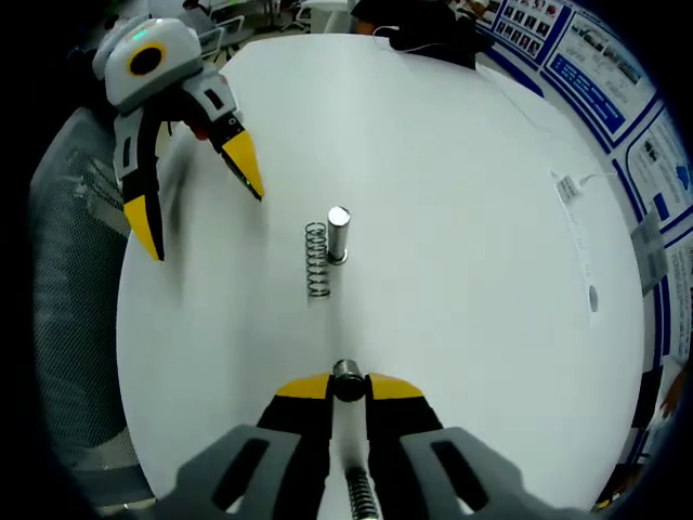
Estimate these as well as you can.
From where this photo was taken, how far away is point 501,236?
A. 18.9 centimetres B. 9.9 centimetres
A
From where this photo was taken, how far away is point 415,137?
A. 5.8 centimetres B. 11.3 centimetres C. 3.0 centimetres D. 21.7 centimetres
D
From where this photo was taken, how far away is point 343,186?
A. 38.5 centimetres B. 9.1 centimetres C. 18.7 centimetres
C
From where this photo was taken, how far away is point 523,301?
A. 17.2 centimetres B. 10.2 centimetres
A
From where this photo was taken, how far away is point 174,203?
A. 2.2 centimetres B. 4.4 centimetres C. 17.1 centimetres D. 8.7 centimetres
C
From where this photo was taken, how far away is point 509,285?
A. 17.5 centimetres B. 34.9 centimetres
A
